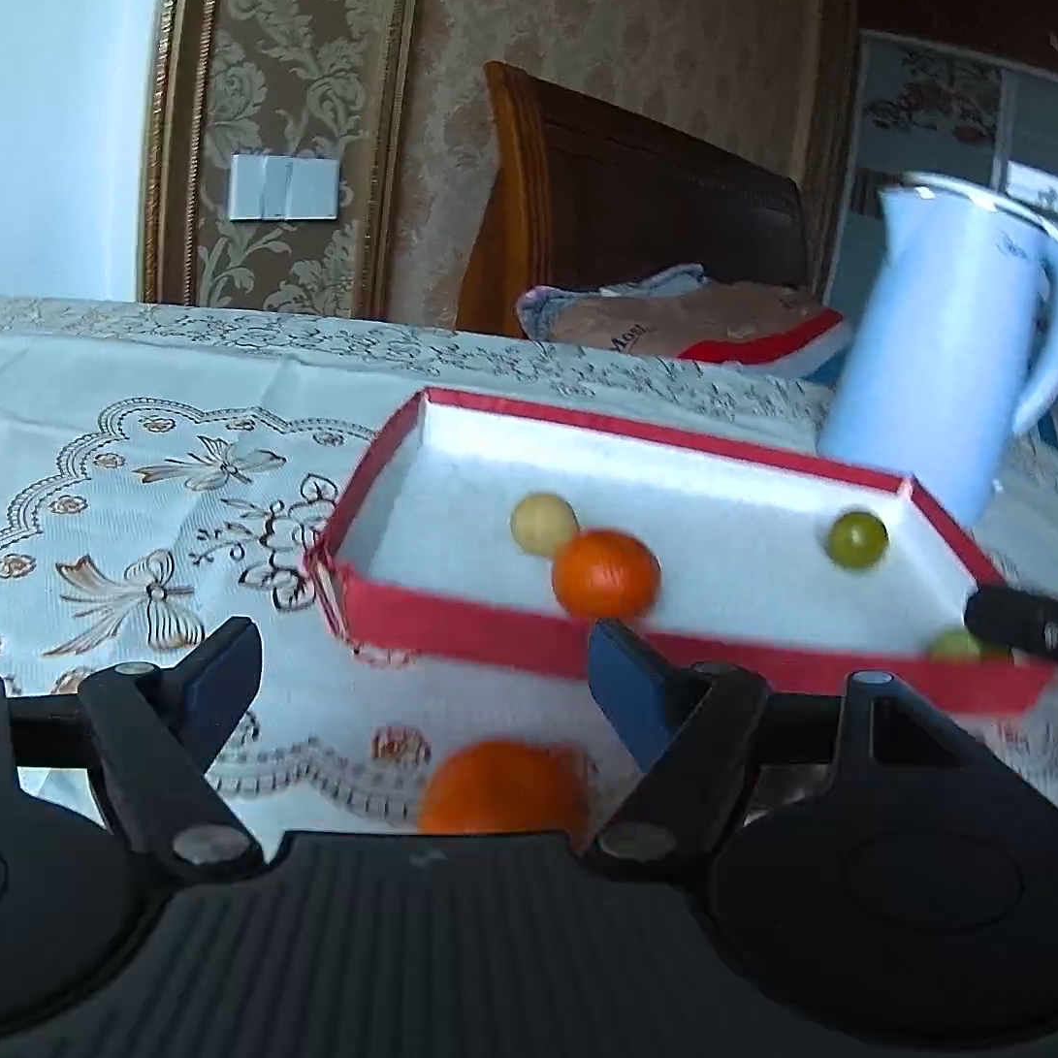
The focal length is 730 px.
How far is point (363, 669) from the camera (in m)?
0.245
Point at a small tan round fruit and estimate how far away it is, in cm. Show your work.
Pixel: (542, 522)
Edges: (520, 546), (564, 501)
Size in the image = √((564 - 520)² + (546 - 501)²) = 63 px
Physical size ≈ 2.8 cm
Distance from the camera = focal length × physical size / size in the image = 730 × 2.8 / 63 = 32.4 cm
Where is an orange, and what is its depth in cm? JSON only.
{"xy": [602, 574], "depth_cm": 26.9}
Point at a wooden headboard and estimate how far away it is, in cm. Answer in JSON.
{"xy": [602, 193], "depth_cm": 140.6}
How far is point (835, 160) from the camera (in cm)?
275.2
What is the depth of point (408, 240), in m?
1.233
